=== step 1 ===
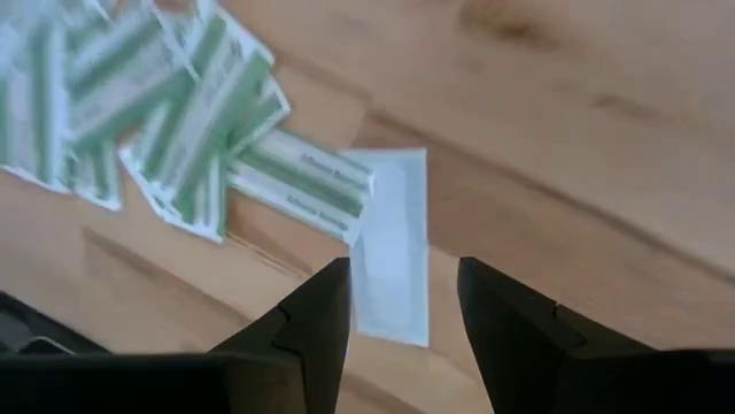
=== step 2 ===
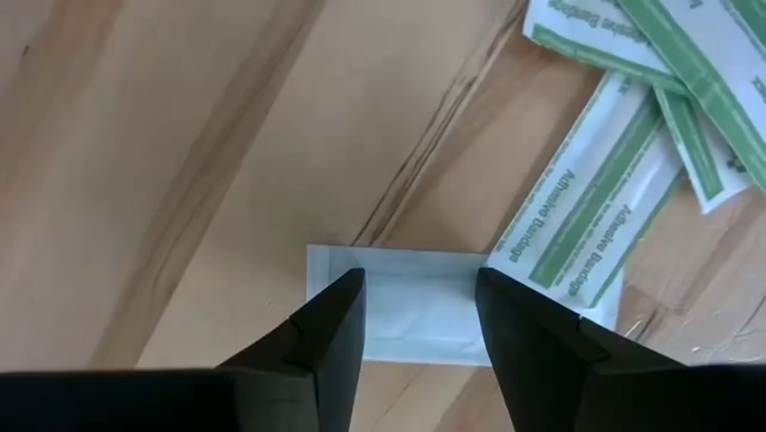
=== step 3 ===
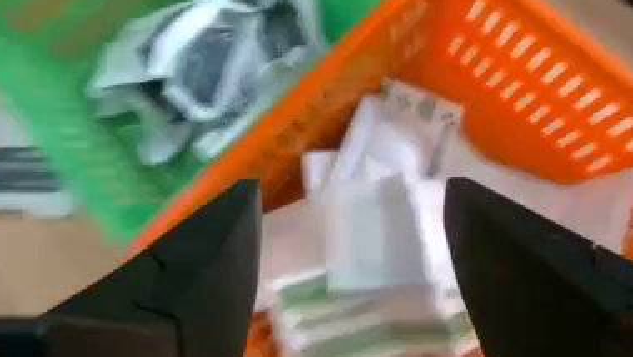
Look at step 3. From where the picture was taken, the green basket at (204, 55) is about 0.223 meters away.
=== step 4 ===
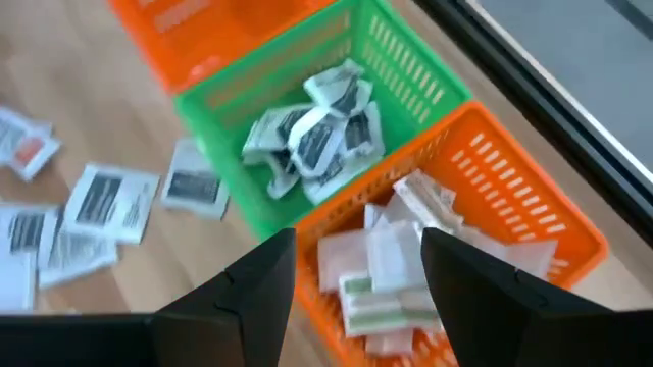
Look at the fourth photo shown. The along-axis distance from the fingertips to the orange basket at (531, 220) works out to 0.092 meters.
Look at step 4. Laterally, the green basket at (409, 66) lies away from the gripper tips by 0.042 meters right.
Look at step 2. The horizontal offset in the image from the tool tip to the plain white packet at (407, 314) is 0.005 meters left.
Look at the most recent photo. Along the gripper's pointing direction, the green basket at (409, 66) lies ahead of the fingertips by 0.144 meters.
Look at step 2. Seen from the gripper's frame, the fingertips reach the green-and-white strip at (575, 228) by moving 0.045 meters right, 0.011 meters up and 0.012 meters forward.
